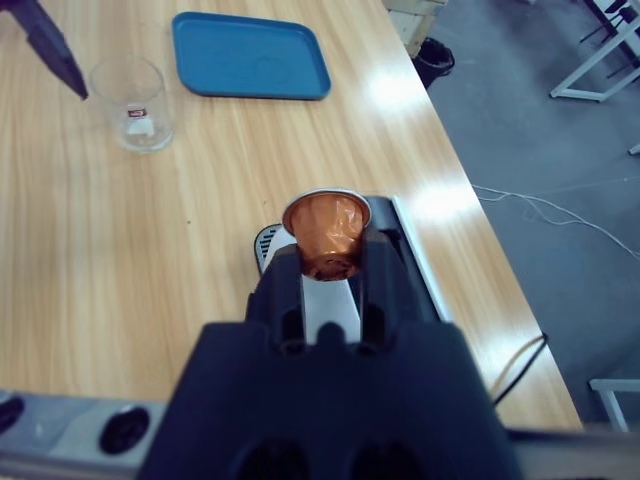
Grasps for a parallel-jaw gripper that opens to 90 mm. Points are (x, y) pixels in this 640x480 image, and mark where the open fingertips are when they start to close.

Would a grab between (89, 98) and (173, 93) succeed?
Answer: Yes

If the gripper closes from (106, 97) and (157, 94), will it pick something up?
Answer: No

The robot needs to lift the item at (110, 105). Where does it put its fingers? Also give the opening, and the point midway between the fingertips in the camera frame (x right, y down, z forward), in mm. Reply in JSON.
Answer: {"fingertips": [[88, 102], [173, 91]], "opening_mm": 90, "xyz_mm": [-226, -183, 340]}

